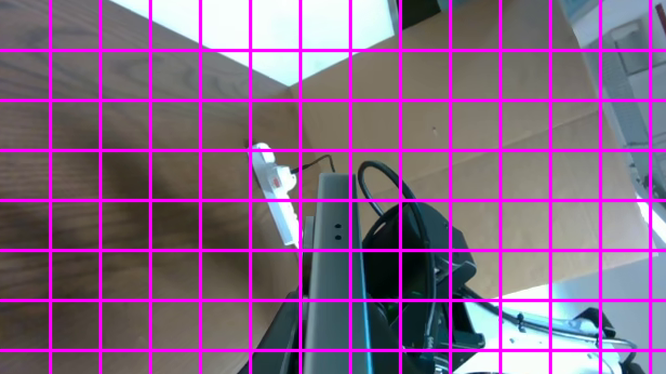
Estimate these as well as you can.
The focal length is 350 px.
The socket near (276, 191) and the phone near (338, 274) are 60.9 cm apart.
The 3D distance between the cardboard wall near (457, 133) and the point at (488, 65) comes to 19.7 cm.
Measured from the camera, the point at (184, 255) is 43.1 cm away.
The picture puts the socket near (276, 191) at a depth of 68.3 cm.
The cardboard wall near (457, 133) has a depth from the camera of 97.9 cm.
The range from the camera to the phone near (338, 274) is 8.4 cm.
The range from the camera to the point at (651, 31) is 260.7 cm.
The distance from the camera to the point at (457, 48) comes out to 95.7 cm.
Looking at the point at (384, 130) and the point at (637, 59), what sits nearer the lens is the point at (384, 130).
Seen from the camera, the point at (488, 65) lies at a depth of 93.8 cm.
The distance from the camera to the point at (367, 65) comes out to 104.1 cm.
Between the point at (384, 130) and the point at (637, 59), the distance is 285.4 cm.
